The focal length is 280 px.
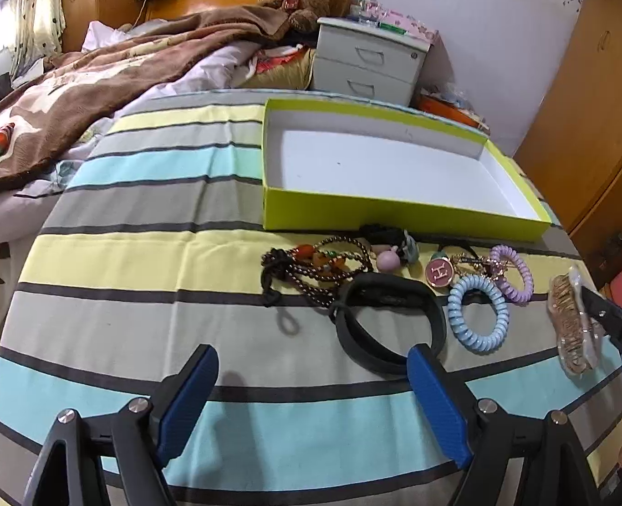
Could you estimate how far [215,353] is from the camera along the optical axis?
0.109 metres

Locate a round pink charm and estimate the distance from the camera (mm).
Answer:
(440, 271), 172 mm

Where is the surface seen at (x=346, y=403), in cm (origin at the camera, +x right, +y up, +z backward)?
(1.8, -7.3, -12.2)

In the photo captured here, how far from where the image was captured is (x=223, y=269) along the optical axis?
0.159 m

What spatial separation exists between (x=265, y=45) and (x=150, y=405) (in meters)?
1.102

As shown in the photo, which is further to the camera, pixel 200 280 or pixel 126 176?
pixel 126 176

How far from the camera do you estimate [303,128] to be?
27.0cm

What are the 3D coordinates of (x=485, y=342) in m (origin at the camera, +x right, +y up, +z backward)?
(0.109, -0.054, -0.144)

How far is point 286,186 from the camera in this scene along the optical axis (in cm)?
20.8

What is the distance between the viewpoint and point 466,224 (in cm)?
19.4

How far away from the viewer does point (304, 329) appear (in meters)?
0.144

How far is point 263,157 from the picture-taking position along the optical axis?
177mm

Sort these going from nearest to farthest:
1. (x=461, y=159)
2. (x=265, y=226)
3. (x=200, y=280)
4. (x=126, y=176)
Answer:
(x=200, y=280)
(x=265, y=226)
(x=126, y=176)
(x=461, y=159)

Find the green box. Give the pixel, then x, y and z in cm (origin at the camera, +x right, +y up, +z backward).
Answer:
(389,213), at (5.1, 2.6, -17.7)

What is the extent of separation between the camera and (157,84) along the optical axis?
0.476m

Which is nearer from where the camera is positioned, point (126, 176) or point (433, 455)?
point (433, 455)

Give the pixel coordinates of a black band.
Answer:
(389, 327)

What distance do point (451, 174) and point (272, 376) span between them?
0.266m

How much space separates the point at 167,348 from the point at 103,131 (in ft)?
1.497

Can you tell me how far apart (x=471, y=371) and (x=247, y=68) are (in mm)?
909
